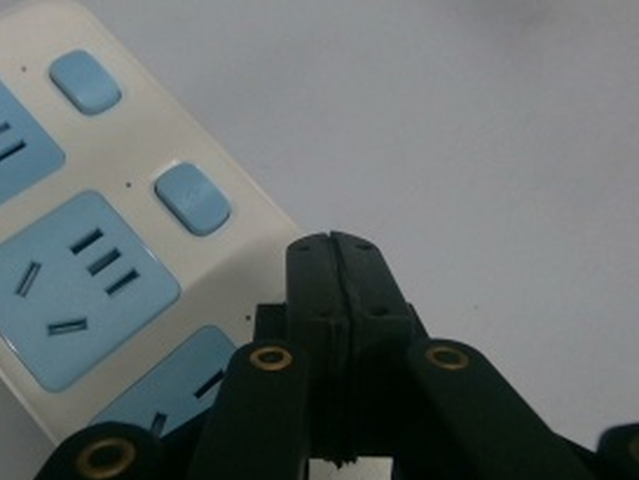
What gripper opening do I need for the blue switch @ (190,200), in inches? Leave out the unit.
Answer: 0.5
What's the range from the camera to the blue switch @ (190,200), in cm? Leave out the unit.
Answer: 12.0
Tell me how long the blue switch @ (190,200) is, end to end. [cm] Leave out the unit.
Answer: 1.9
